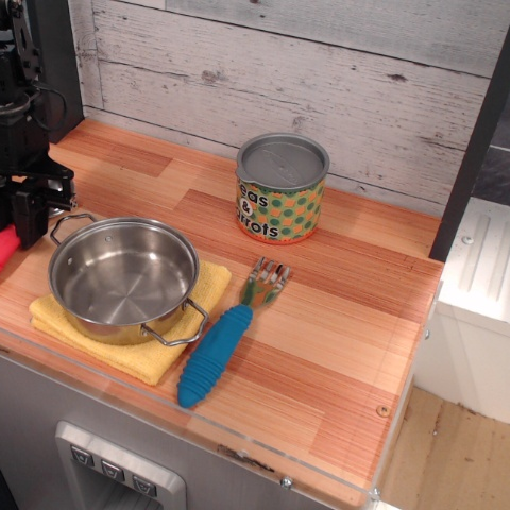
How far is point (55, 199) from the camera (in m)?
0.460
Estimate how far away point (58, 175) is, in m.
0.447
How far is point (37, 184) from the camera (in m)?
0.459
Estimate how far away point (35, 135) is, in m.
0.465
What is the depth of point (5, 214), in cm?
49.9
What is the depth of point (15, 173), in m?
0.453
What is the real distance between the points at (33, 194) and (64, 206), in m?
0.023
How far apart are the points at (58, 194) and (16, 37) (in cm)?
11.1
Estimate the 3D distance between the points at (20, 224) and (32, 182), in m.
0.034
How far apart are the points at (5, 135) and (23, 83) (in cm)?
3.7
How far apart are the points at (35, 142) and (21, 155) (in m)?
0.019
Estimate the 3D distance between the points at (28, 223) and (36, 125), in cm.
7.1
